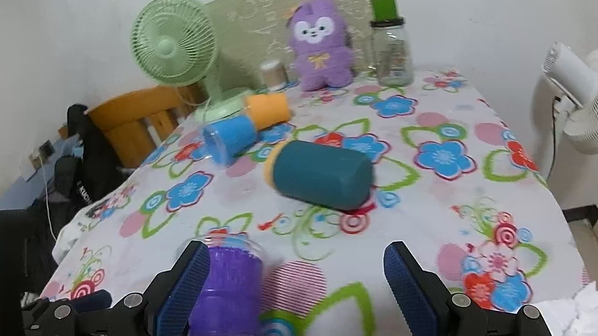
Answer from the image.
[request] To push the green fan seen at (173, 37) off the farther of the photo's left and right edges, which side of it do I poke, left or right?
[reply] Left.
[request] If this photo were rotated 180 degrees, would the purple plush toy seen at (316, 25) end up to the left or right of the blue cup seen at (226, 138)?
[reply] Left.
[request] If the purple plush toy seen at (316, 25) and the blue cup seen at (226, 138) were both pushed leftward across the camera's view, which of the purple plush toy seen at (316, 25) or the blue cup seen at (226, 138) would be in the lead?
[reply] The blue cup.
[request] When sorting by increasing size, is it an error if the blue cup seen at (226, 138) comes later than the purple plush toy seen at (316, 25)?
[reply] Yes.
